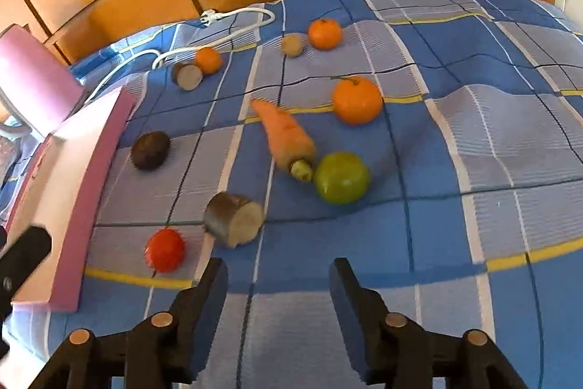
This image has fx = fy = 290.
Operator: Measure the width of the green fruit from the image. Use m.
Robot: 0.035
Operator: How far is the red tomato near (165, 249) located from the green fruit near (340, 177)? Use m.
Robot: 0.120
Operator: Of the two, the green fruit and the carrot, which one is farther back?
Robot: carrot
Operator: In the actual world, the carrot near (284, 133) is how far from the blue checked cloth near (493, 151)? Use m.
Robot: 0.155
